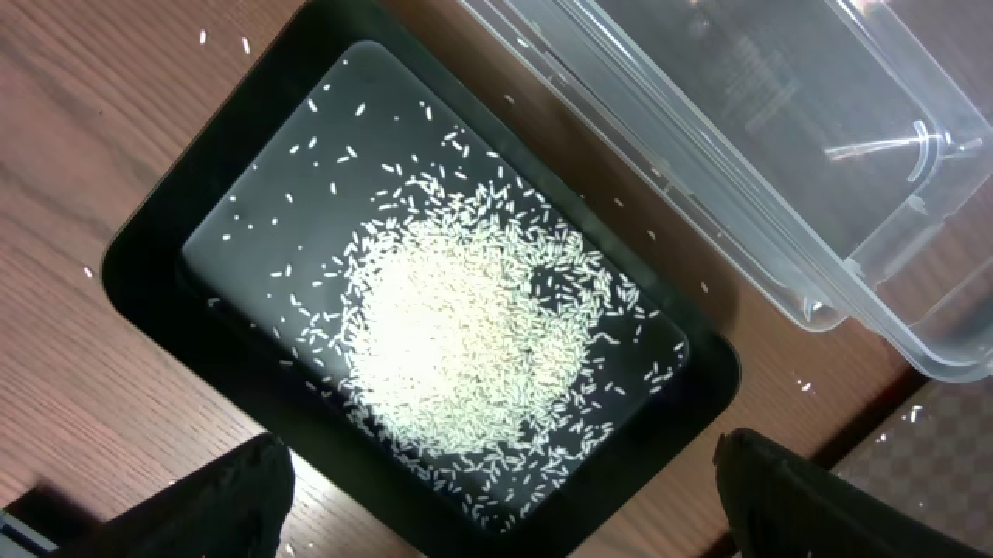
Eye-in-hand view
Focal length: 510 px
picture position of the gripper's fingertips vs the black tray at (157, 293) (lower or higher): lower
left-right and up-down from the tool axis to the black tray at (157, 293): left by 17.7 cm, down by 4.8 cm
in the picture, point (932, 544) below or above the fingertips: below
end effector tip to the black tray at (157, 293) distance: 24.2 cm
